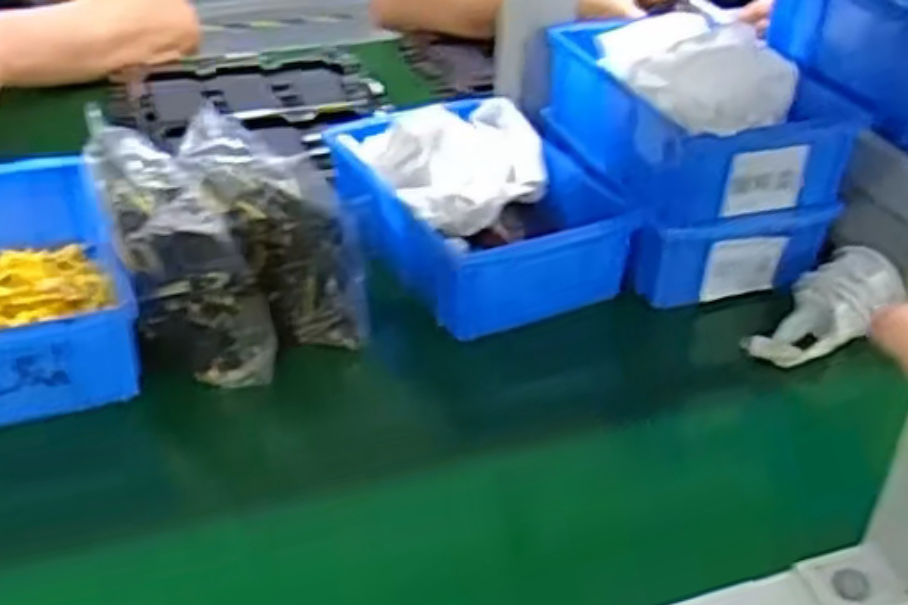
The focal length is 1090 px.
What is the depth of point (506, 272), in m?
0.710
